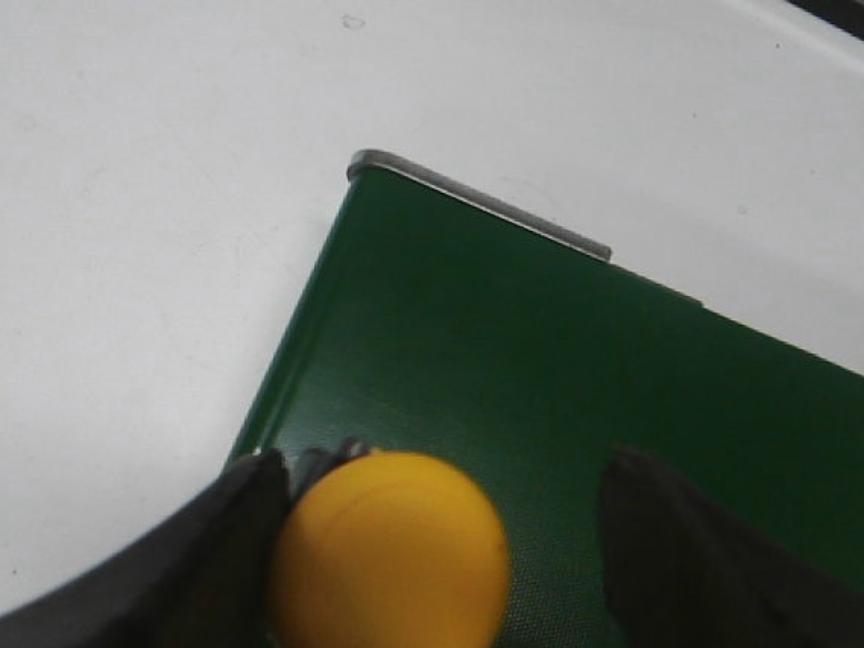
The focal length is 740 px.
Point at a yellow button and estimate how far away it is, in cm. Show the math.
Position in the image: (391, 572)
Edge pixels: (271, 579), (509, 579)
Size in the image = 509 - 271 = 238 px
Real size ~ 3.6 cm
Depth = focal length * real size / size in the image = 740 * 3.6 / 238 = 11.2 cm
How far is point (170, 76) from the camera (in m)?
0.284
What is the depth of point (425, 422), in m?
0.200
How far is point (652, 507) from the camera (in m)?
0.105
